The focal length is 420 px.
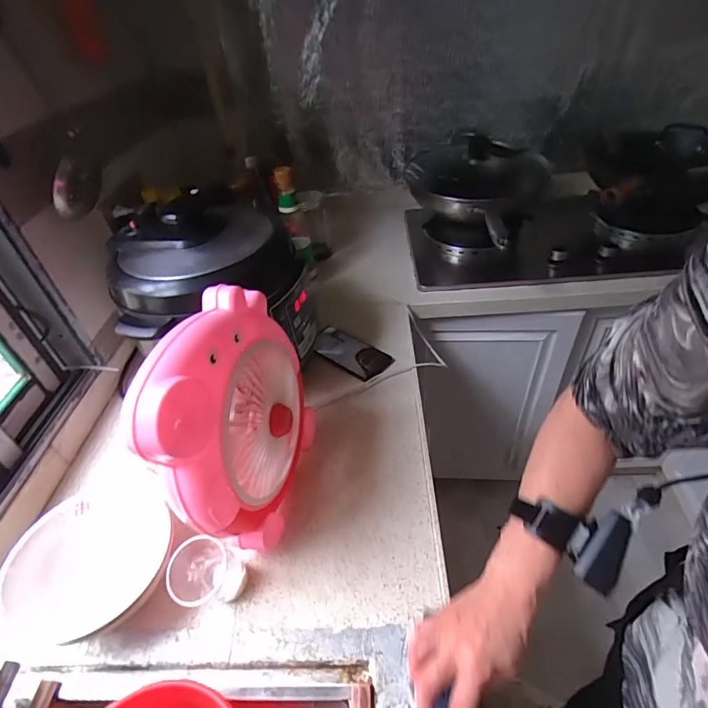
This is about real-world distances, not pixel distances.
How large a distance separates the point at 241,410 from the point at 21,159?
1.708 feet

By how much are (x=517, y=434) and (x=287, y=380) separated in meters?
0.880

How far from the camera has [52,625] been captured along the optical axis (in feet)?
1.503

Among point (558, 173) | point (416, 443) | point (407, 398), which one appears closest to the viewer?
point (416, 443)

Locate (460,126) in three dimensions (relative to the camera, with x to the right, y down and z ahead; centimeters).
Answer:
(34.2, -72.8, 134.9)

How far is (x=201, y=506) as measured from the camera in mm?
392

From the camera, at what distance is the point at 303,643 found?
445 millimetres

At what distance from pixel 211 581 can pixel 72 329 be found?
18.52 inches

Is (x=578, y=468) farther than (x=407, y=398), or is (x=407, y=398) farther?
(x=407, y=398)

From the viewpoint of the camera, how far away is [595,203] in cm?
113.6

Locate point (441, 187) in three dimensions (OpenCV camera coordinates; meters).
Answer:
(0.223, -0.425, 1.076)

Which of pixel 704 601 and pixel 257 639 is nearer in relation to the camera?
pixel 704 601

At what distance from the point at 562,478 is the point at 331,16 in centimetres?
131.4

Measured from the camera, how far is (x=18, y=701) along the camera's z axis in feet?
1.399

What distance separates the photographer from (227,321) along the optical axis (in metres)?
0.426

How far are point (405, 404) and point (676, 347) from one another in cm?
42.5

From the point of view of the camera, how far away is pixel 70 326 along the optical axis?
68.6 cm

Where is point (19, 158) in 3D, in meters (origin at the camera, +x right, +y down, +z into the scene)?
(-0.483, -0.282, 0.607)

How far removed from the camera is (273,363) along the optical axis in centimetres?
50.8

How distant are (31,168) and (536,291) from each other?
93.3 cm

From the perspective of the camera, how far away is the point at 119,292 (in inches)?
22.15

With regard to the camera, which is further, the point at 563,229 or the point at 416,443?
the point at 563,229

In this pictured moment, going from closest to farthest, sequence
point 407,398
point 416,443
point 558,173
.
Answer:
point 416,443, point 407,398, point 558,173
